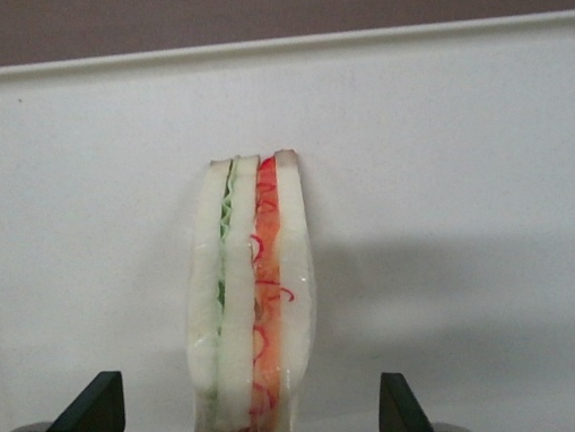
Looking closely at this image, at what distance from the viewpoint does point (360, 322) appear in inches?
9.57

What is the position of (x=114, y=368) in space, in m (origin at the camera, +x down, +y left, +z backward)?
(0.088, 0.100, -0.248)

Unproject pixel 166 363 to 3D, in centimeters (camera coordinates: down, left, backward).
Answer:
(8.5, 6.9, -24.7)

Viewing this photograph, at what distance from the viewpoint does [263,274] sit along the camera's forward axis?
0.172 meters

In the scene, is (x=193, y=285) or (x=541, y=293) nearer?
(x=193, y=285)

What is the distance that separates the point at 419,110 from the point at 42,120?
7.90 inches

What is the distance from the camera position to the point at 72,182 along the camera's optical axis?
0.239 meters

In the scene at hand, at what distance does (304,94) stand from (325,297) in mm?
110

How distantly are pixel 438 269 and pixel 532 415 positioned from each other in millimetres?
105

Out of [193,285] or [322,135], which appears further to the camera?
[322,135]

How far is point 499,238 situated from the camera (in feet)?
0.783

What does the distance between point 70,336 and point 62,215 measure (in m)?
0.069

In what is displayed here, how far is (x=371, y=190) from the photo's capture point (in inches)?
9.32

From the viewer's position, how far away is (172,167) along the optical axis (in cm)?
23.7

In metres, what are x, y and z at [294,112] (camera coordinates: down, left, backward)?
(-0.054, -0.004, -0.234)

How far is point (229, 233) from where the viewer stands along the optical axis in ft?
0.602

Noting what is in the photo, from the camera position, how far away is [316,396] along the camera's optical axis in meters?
0.247

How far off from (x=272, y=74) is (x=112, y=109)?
0.087 m

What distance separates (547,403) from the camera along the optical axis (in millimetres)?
247

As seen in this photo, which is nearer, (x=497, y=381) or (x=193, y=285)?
(x=193, y=285)

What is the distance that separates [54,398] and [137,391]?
4.9 cm
